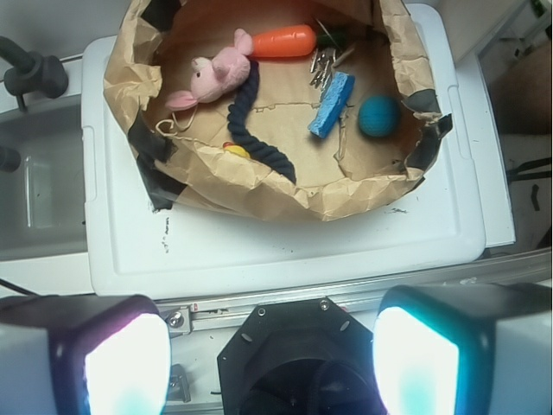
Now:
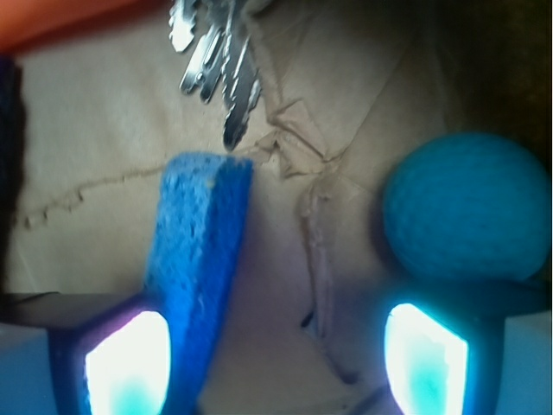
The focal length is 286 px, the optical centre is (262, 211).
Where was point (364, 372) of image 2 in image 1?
[352, 172]
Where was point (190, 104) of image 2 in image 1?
[311, 87]
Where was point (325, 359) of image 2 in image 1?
[339, 167]
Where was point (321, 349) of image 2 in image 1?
[339, 163]
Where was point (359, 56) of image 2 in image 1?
[361, 82]
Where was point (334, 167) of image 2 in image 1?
[350, 110]
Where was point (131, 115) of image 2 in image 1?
[294, 87]
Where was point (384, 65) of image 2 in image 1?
[368, 85]
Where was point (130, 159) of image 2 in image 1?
[291, 99]
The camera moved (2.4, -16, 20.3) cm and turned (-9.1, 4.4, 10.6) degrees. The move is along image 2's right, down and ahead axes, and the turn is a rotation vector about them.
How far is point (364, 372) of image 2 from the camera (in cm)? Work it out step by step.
In image 1: (352, 172)
Lens distortion: small
Corrected for the turn = (352, 172) rotated by (9.1, -4.4, -10.6) degrees = (318, 111)
Parallax in y = 111 - 372 = -261 px
Pixels from centre = 111 - 211 = -100 px
Depth = (focal length * move down - pixels from centre * move ahead) / parallax = (286 * (-16) - (-100) * 20.3) / (-261) = (-4576 - (-2030)) / (-261) = -2546 / (-261) = 9.8 cm
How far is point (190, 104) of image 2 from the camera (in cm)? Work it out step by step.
In image 1: (311, 87)
Lens distortion: small
Corrected for the turn = (311, 87) rotated by (9.1, -4.4, -10.6) degrees = (262, 24)
Parallax in y = 24 - 104 = -80 px
Pixels from centre = 24 - 211 = -187 px
Depth = (focal length * move down - pixels from centre * move ahead) / parallax = (286 * (-16) - (-187) * 20.3) / (-80) = (-4576 - (-3796.1)) / (-80) = -779.9 / (-80) = 9.7 cm
